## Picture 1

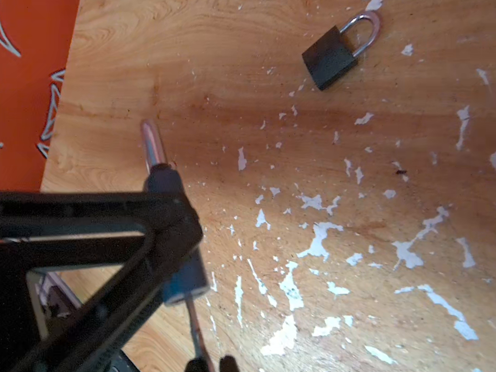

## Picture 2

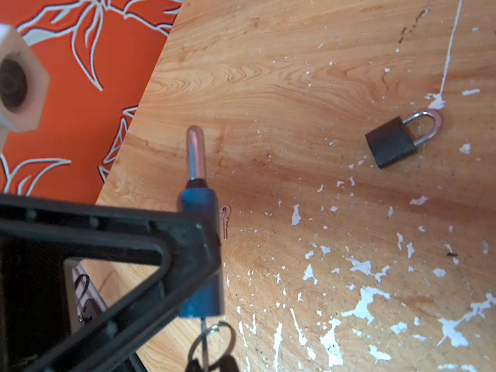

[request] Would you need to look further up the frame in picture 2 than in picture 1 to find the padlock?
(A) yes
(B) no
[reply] B
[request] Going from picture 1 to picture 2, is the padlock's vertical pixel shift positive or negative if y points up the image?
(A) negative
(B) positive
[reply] A
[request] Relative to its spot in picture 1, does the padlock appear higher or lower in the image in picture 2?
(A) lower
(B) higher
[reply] A
